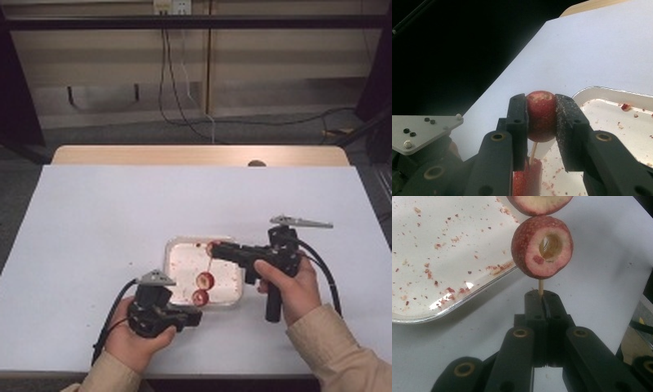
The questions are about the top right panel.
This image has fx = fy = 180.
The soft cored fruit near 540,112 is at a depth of 103 mm.
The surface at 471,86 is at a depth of 1131 mm.
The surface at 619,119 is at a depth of 201 mm.
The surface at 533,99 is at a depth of 115 mm.
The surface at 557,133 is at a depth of 99 mm.
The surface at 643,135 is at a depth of 174 mm.
